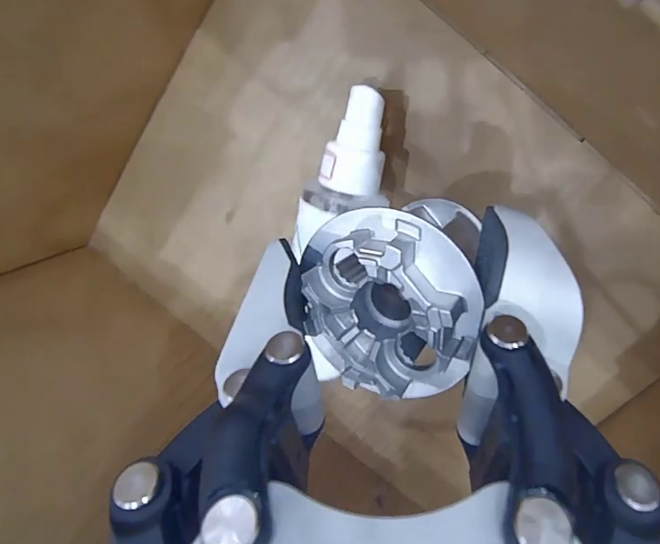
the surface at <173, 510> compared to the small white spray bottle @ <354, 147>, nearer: The surface at <173, 510>.
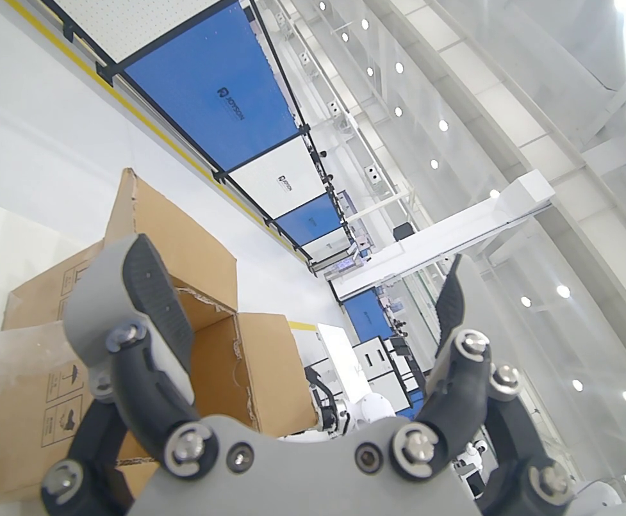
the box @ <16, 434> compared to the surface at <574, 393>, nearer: The box @ <16, 434>.
